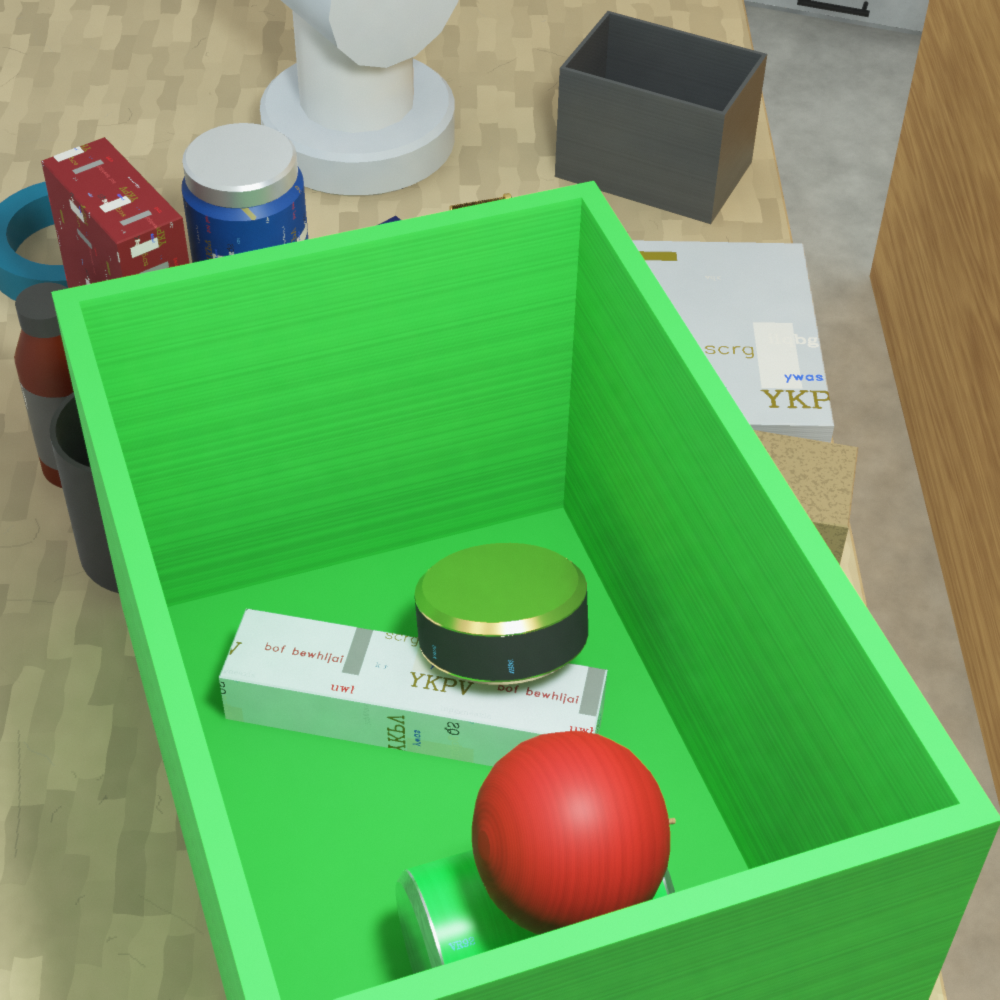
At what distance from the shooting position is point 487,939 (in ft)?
2.40

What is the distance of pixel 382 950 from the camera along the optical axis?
0.80m

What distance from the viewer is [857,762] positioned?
68.0 centimetres

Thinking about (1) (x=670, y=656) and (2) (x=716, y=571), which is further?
(1) (x=670, y=656)

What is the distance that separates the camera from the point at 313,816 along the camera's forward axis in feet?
2.79

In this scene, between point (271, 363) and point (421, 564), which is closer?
point (271, 363)

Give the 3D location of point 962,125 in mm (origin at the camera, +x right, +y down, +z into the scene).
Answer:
(521, -422, 1976)

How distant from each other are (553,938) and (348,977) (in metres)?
0.25

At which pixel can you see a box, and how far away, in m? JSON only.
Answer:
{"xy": [392, 692], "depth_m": 0.857}

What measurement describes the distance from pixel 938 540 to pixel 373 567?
126.3cm

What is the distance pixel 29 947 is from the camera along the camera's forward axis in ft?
2.64

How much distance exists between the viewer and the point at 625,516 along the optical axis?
0.89 meters

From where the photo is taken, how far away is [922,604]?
2.03 meters

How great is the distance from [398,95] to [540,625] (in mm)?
487

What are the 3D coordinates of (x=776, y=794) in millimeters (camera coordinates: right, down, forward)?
(122, 130, 774)

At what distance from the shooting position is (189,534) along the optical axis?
2.970 feet

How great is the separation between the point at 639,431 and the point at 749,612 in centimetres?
12.2

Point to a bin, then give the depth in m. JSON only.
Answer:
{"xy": [656, 128], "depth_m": 1.143}

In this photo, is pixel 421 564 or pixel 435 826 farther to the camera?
pixel 421 564
